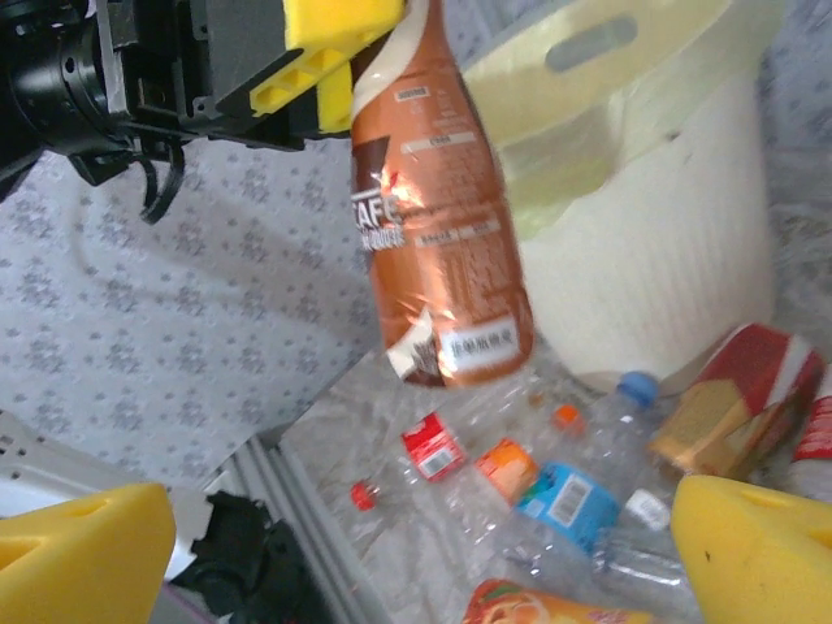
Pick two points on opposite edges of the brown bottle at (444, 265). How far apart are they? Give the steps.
Real size ≈ 10.7 cm
Edge pixels: (401, 73), (471, 383)
Size in pixels = √((471 - 401)² + (383 - 73)²) = 318 px
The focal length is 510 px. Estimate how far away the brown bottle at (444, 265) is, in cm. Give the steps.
Depth = focal length × real size / size in pixels = 510 × 10.7 / 318 = 17.2 cm
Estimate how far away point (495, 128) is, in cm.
51.6
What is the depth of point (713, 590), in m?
0.08
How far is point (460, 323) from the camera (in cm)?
17.2
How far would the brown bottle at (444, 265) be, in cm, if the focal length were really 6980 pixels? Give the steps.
Depth = focal length × real size / size in pixels = 6980 × 10.7 / 318 = 234.9 cm
